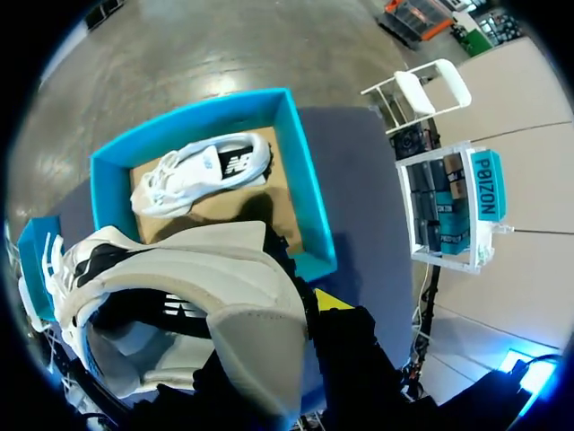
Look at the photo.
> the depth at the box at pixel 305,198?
The distance from the camera to the box at pixel 305,198 comes out to 12.2 inches.
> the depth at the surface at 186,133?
The distance from the camera to the surface at 186,133 comes out to 10.7 inches.
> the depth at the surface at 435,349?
The distance from the camera to the surface at 435,349 comes out to 54.8 inches.
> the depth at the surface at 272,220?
The distance from the camera to the surface at 272,220 comes out to 15.0 inches.
